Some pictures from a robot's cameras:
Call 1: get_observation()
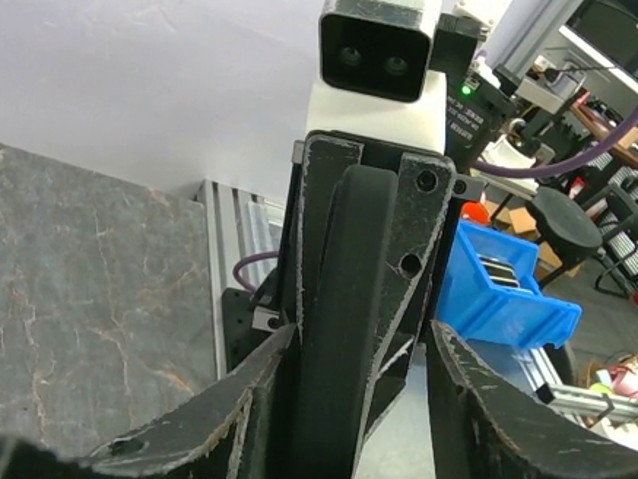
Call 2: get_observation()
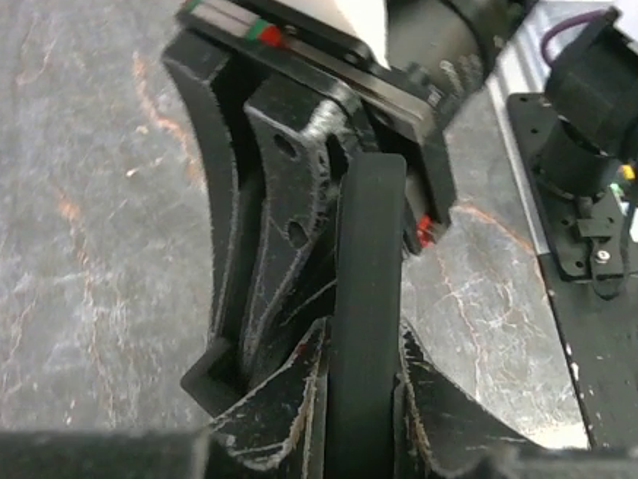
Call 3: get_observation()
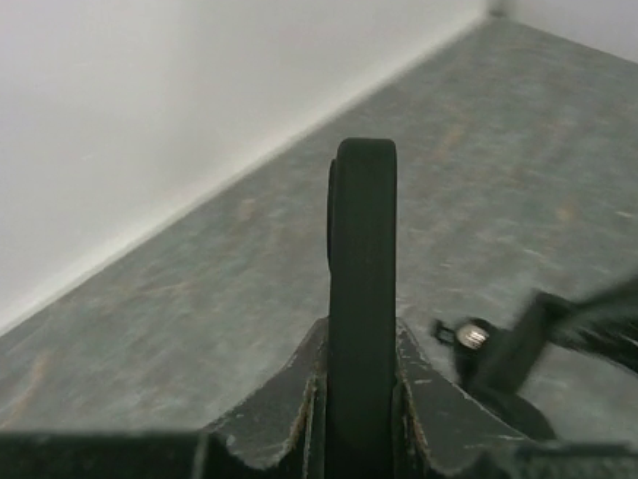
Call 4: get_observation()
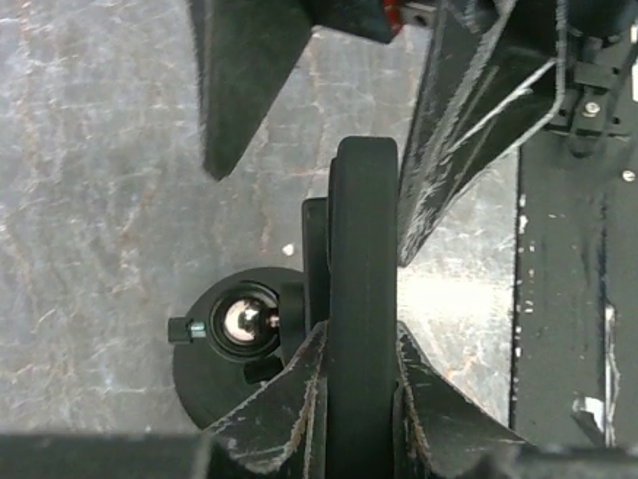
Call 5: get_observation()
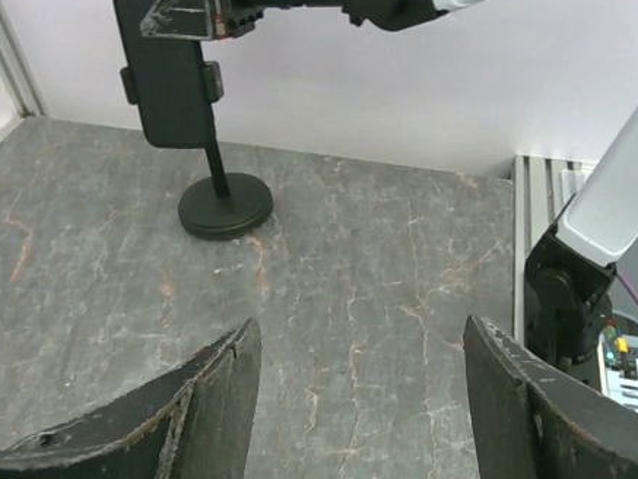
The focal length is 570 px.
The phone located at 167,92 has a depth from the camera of 574 mm.
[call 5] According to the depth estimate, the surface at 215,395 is 106 mm from the camera.
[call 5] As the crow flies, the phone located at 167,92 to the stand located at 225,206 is 160 mm.
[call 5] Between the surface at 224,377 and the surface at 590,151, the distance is 759 mm.
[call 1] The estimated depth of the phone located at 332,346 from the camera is 106 mm.
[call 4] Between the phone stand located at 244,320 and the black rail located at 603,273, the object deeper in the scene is the black rail.
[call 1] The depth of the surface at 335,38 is 213 mm.
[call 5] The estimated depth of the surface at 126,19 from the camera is 548 mm.
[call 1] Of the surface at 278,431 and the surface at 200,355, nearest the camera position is the surface at 278,431.
